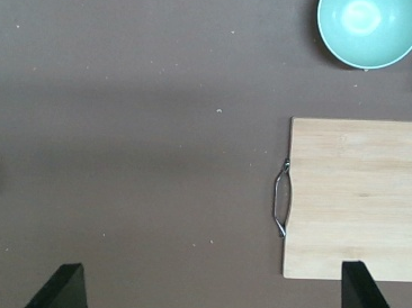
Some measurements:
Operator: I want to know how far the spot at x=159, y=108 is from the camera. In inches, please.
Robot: That's 23.7 inches.
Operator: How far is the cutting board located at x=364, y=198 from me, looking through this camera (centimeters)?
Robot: 60.1 centimeters or so.
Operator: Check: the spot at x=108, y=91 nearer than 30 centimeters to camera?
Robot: no
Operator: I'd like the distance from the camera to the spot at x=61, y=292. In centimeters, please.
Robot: Approximately 13.8 centimeters.
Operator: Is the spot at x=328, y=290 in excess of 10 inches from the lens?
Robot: yes
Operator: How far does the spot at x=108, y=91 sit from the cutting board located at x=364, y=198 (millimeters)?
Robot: Straight line: 383 millimeters.
